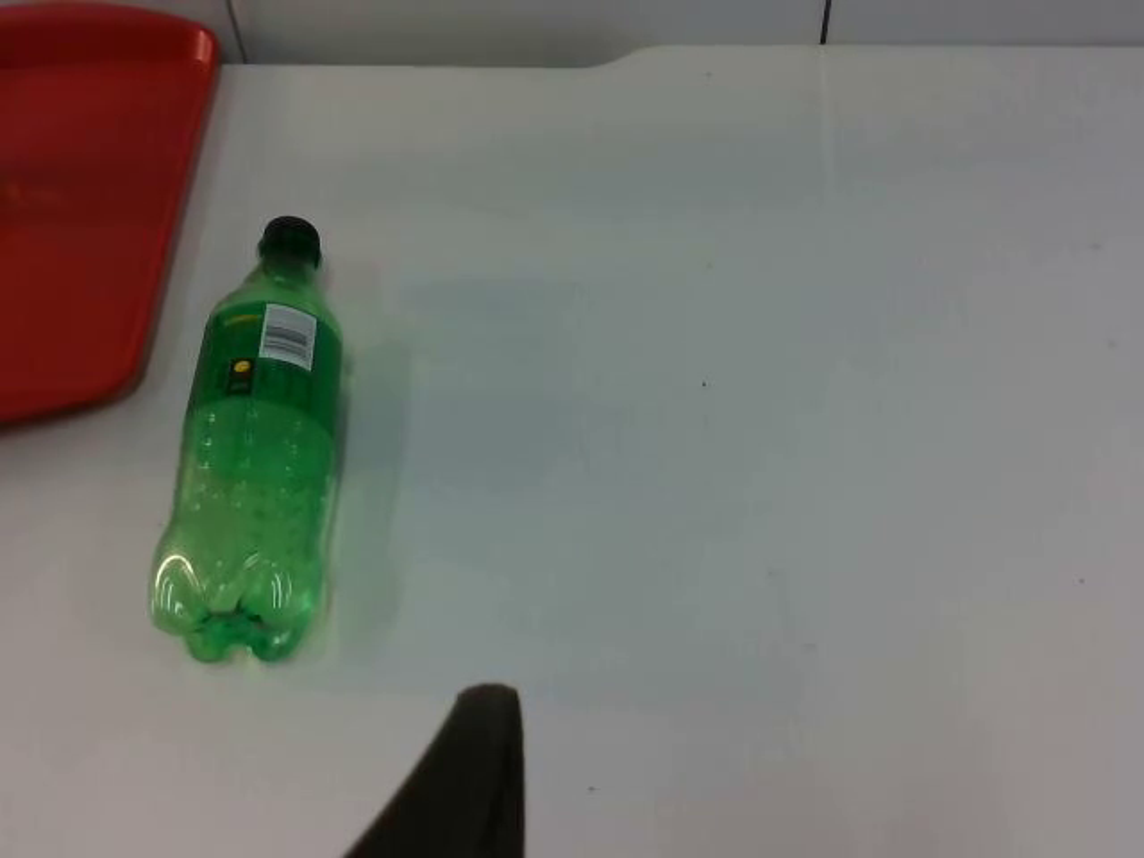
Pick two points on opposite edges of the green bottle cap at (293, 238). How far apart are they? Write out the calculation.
Real size ≈ 2.7 cm
Edge pixels: (263, 234), (318, 243)
Size in the image = sqrt((318 - 263)^2 + (243 - 234)^2) = 56 px
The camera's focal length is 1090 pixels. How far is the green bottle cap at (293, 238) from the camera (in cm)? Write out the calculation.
Distance from the camera = focal length * real size / size in the image = 1090 * 2.7 / 56 = 52.6 cm
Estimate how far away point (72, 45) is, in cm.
73.8
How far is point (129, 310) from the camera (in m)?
0.582
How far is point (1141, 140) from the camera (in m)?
0.641
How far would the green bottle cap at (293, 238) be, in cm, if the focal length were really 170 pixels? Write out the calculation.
Distance from the camera = focal length * real size / size in the image = 170 * 2.7 / 56 = 8.2 cm
